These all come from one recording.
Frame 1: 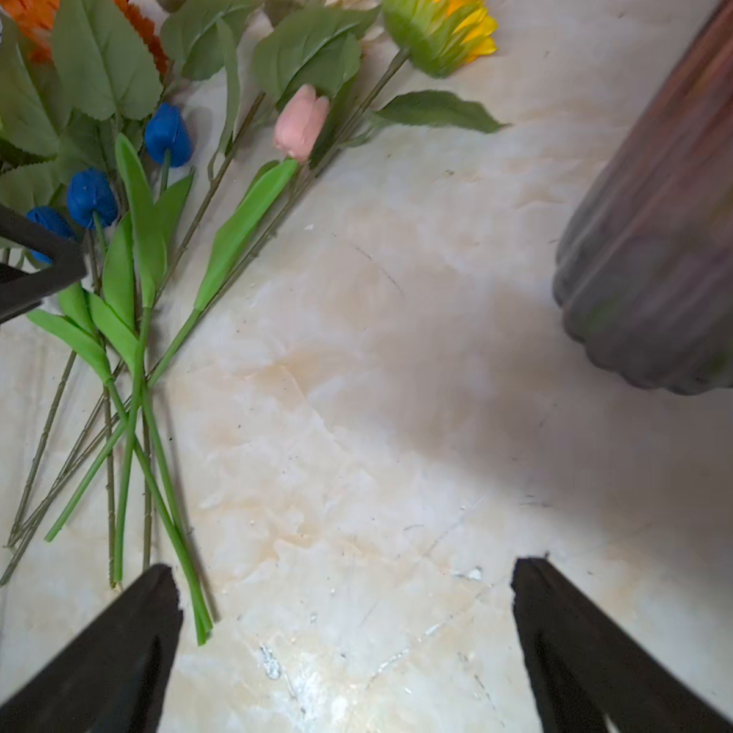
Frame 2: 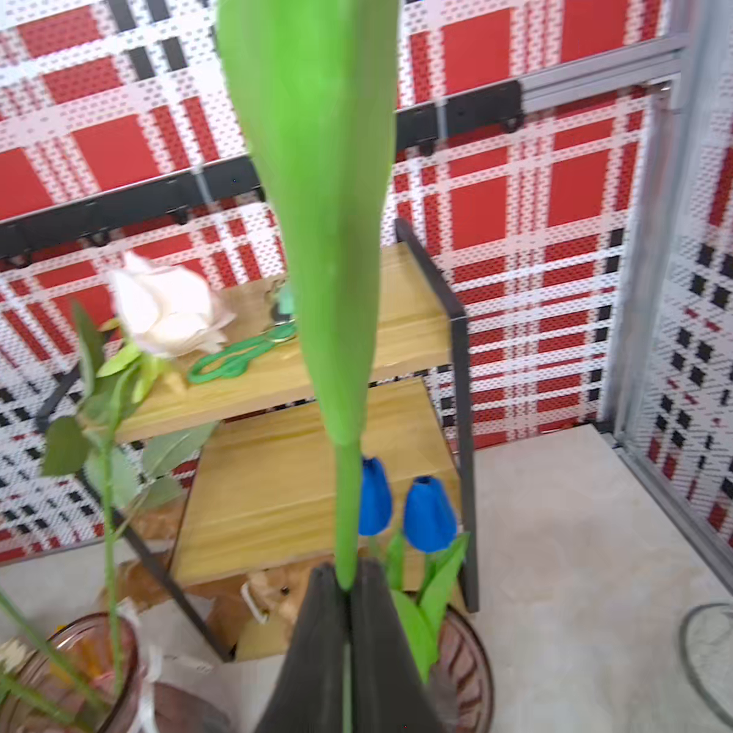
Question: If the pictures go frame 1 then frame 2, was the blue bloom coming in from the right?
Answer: No.

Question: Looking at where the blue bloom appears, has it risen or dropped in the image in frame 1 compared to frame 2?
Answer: Risen.

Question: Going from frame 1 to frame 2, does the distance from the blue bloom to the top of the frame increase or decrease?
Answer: Increase.

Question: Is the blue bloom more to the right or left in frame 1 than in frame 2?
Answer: Left.

